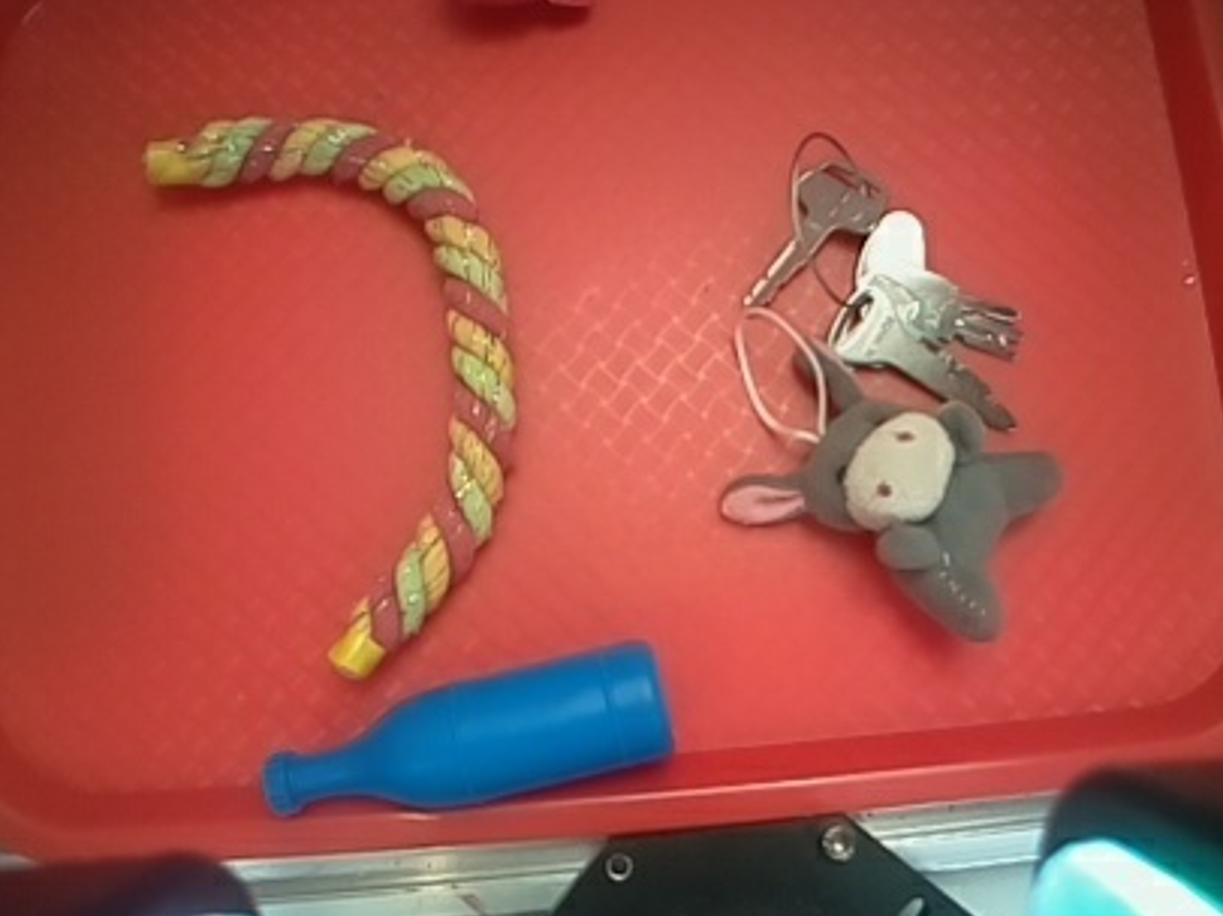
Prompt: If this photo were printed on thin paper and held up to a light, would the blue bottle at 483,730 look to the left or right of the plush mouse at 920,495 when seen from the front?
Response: left

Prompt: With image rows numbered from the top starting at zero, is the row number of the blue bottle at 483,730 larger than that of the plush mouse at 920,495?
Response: yes

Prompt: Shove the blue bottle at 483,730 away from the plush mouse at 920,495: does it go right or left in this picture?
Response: left

